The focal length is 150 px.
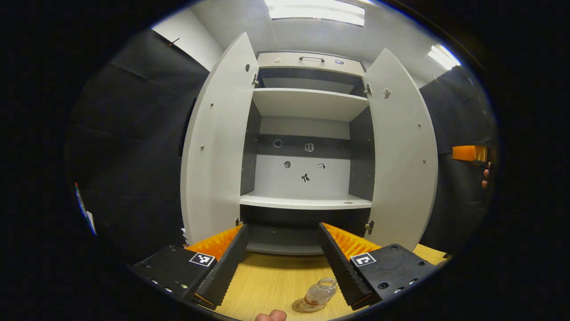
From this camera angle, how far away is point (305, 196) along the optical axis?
26.35 inches

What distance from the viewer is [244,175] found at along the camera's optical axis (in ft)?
1.631

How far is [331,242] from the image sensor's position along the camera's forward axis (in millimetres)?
103

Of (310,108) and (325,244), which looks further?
(310,108)

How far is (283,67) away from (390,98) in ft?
1.444

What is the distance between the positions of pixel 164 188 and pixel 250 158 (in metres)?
0.604

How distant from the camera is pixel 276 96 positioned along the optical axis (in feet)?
1.639

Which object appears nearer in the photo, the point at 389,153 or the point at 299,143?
the point at 389,153

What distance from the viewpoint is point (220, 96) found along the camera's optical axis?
9.51 inches

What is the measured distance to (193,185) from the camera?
18.4 centimetres

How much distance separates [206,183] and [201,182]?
1.6 centimetres

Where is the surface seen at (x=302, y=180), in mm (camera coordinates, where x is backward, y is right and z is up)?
(-671, 83, -100)

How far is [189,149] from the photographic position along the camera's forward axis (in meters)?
0.175

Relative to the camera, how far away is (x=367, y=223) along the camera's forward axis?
0.400 metres

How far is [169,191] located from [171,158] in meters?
0.227

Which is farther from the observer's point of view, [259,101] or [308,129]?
[308,129]

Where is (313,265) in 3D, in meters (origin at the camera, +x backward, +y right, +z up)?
(-0.422, 0.115, -0.474)
